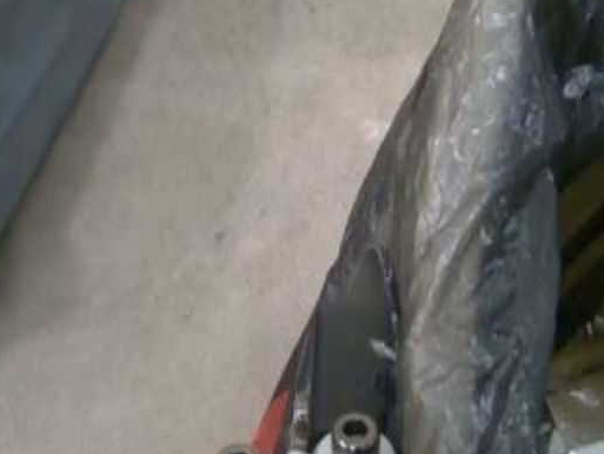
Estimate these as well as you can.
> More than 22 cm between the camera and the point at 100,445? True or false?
true
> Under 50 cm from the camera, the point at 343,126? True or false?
false
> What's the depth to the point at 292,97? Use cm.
approx. 80.2 cm
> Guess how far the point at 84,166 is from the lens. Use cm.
approx. 75.3 cm
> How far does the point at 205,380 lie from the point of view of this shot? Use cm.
approx. 57.1 cm
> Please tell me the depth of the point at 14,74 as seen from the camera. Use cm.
approx. 61.6 cm
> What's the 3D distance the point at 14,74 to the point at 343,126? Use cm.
approx. 38.2 cm
